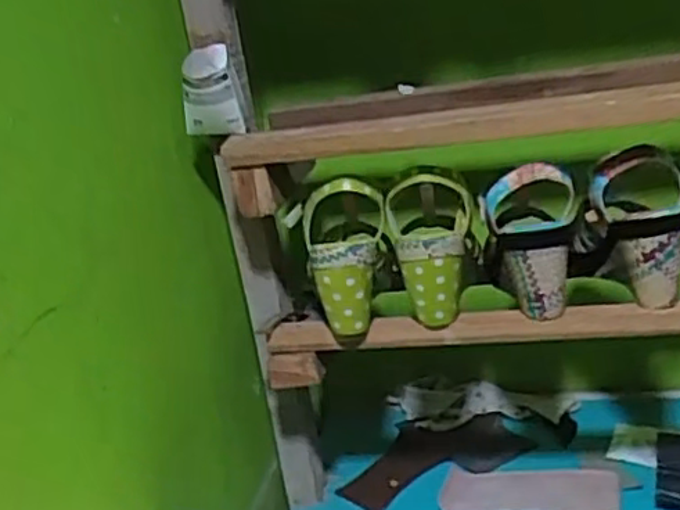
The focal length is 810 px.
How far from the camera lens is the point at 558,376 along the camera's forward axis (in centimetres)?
109.8

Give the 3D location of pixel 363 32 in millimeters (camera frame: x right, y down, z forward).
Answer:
(30, -281, 1027)

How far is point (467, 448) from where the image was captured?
3.239ft

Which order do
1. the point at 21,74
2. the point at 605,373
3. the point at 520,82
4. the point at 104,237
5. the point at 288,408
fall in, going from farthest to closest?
the point at 605,373 → the point at 288,408 → the point at 520,82 → the point at 104,237 → the point at 21,74

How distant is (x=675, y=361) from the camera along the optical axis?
1051 millimetres

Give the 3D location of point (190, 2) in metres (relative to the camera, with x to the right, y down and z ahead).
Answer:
(-0.134, -0.227, 0.729)

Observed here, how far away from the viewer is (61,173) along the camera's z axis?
1.919ft

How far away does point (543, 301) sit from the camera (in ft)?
2.37

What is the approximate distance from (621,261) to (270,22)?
1.594 ft

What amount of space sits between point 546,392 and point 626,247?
0.45 m

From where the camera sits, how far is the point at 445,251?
2.331 feet

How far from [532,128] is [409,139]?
0.342 ft

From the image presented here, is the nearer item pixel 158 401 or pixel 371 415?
pixel 158 401

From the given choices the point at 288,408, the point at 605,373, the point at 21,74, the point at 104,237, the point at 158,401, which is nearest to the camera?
the point at 21,74

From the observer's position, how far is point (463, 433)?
1012 millimetres

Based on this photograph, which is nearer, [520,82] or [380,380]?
[520,82]

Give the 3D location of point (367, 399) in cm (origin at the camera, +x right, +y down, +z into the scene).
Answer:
(3.8, 19.8, 110.9)

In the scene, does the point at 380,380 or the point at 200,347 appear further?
the point at 380,380

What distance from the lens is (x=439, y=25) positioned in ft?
3.43

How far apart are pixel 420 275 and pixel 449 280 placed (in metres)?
0.03

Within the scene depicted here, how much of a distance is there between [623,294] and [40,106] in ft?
1.82

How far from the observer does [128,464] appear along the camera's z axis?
661 millimetres

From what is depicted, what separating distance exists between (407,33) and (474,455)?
53.9 centimetres
